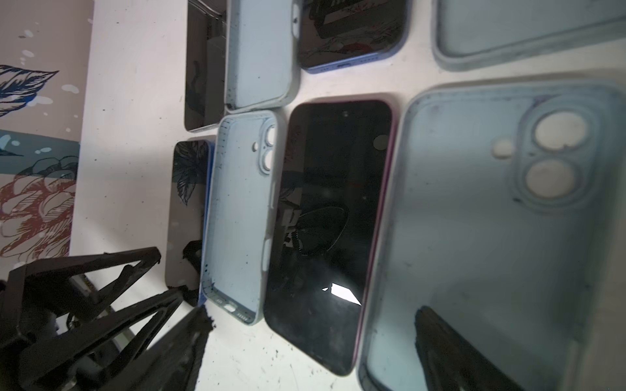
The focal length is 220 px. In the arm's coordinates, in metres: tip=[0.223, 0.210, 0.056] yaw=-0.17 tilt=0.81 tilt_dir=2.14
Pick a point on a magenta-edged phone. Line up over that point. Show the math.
Magenta-edged phone: pixel (332, 210)
Spot straight below the gripper: (346, 293)
Error right in the picture ≈ -0.008 m
Error up in the picture ≈ 0.044 m
Picture right, in the arm's axes = (cos(yaw), sin(yaw)) = (cos(-0.17), sin(-0.17)) = (0.986, -0.169)
Picture up, in the arm's axes = (-sin(yaw), cos(yaw)) = (0.169, 0.986)
Move = error right × picture right + error up × picture up = -0.008 × (0.986, -0.169) + 0.044 × (0.169, 0.986) = (0.000, 0.045) m
New position = tip + move = (0.223, 0.210) + (0.000, 0.045) = (0.223, 0.255) m
Length of the move = √(0.000² + 0.045²) = 0.045 m
Lined up before moving (within 0.02 m)? 0.045 ≥ 0.02, so no
